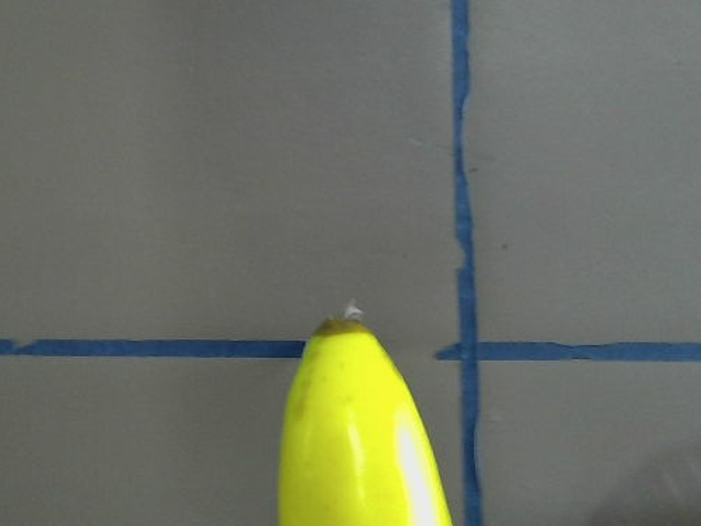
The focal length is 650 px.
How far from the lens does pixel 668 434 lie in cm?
35.0

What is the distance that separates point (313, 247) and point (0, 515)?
0.249 metres

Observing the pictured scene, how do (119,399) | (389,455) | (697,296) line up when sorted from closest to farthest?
(389,455), (697,296), (119,399)

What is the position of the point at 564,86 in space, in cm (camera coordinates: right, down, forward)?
(11.8, -9.8, 36.5)

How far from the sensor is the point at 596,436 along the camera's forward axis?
13.91 inches

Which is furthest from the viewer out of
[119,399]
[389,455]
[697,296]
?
[119,399]

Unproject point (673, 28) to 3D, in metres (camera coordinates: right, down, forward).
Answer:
(0.177, -0.128, 0.362)

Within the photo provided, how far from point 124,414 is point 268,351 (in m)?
0.095

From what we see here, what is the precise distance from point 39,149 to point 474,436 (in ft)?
1.018

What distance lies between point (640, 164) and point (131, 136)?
0.960ft

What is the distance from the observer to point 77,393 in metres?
0.382

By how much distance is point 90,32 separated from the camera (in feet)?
1.293

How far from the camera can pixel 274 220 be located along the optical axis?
37.7cm

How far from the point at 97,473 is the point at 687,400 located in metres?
0.331

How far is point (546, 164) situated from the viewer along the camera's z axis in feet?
1.194

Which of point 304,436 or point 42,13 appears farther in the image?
point 42,13

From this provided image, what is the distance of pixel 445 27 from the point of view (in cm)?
37.4

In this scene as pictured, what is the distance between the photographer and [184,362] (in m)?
0.377

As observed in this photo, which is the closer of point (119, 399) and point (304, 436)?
point (304, 436)

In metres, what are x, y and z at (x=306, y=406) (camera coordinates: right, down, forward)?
(-0.010, 0.032, 0.147)

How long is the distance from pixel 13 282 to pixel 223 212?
0.458 feet

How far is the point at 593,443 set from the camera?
0.353 meters

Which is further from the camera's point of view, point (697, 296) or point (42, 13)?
point (42, 13)
